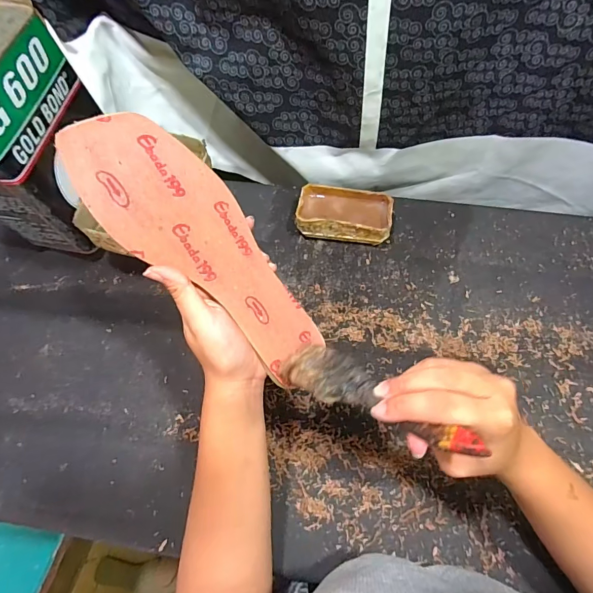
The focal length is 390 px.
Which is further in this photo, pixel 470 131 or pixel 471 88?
pixel 470 131

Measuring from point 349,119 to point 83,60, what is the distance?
42.3 cm

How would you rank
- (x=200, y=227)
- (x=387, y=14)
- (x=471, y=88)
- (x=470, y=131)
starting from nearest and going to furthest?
1. (x=200, y=227)
2. (x=387, y=14)
3. (x=471, y=88)
4. (x=470, y=131)

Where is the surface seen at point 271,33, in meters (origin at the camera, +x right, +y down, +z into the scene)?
(-0.034, -0.381, 0.537)

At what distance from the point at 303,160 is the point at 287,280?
28.3 cm

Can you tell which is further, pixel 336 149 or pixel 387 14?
pixel 336 149

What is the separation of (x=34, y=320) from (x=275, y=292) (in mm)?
379

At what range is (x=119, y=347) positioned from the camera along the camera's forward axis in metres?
0.50

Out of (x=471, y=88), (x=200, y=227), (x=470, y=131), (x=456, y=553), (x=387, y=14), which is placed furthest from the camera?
(x=470, y=131)

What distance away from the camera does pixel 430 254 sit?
517 mm

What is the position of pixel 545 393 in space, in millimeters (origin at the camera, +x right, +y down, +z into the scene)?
(287, 111, 431)

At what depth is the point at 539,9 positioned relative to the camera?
0.46 m

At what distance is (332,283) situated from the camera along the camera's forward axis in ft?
1.75

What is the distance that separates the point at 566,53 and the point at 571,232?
0.26 meters

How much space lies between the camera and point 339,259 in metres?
0.53

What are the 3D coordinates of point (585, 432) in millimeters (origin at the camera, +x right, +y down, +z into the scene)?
(317, 148, 411)

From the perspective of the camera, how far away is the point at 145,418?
1.523 ft

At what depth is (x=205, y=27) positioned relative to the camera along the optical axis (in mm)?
568

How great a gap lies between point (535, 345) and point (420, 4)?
1.498 feet

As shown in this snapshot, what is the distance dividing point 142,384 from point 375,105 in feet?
1.68

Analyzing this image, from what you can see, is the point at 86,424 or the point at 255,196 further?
the point at 255,196

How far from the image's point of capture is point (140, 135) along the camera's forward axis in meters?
0.27

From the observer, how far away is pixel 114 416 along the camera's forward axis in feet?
1.54
